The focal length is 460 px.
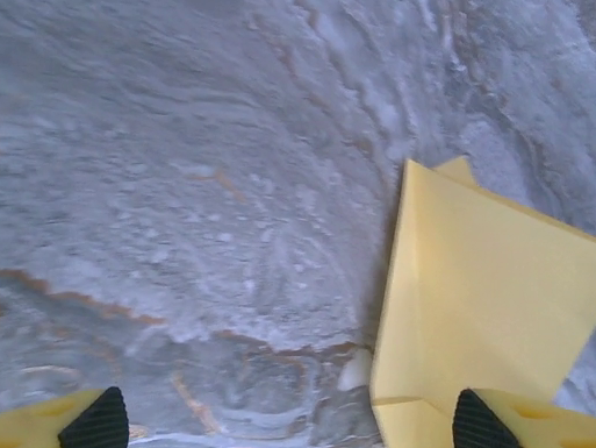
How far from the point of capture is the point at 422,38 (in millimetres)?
198

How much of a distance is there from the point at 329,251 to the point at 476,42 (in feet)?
0.41

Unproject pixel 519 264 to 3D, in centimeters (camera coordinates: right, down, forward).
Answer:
(8.3, 1.5, 17.2)

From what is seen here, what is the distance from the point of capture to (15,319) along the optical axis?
12.0cm

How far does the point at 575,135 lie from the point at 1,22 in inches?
10.92

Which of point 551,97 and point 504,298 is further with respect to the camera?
point 551,97

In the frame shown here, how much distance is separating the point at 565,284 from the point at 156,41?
16.1cm

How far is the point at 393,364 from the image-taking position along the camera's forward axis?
7.57 inches

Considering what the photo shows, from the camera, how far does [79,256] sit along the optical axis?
0.421 ft

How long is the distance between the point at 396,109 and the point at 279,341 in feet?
0.34

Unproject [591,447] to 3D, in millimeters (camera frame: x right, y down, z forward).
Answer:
(46, 35, 70)

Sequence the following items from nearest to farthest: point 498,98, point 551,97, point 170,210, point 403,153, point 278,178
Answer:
point 170,210 < point 278,178 < point 403,153 < point 498,98 < point 551,97

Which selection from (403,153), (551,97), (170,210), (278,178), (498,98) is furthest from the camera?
(551,97)

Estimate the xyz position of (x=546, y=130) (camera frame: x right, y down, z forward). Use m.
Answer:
(0.133, -0.050, 0.249)

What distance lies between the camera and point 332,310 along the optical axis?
17.7 cm

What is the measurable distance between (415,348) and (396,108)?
0.10 metres

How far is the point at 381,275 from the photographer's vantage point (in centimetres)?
19.0

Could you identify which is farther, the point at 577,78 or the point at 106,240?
the point at 577,78

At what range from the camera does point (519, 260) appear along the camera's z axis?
0.17 meters

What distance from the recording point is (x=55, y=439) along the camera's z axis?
67 mm

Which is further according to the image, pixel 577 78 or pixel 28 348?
pixel 577 78

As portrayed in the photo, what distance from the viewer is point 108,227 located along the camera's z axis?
0.435ft

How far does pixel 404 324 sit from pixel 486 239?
0.159ft
